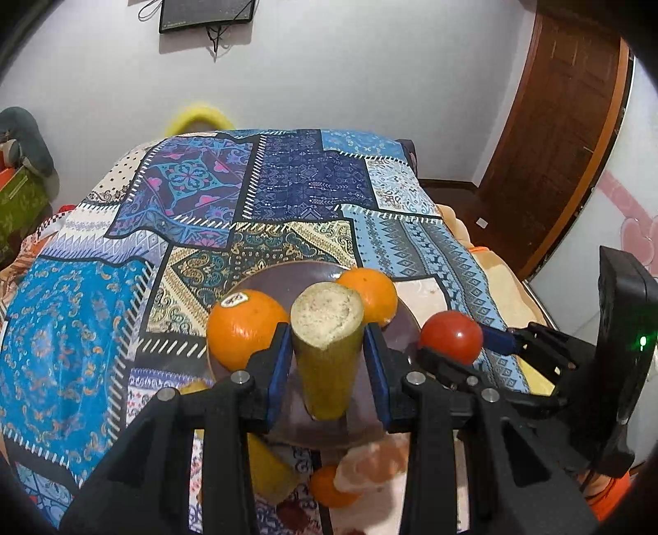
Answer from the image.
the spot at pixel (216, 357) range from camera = 0.165 meters.
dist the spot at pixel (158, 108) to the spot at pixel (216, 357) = 1.199 meters.
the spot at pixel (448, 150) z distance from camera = 1.584 meters.
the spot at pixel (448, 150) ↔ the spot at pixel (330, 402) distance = 1.932 meters.
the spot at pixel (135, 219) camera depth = 0.256 meters.
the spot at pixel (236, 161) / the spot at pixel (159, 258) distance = 0.233 meters.
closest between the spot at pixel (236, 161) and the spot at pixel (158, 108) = The spot at pixel (236, 161).
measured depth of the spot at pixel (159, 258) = 0.243 meters.
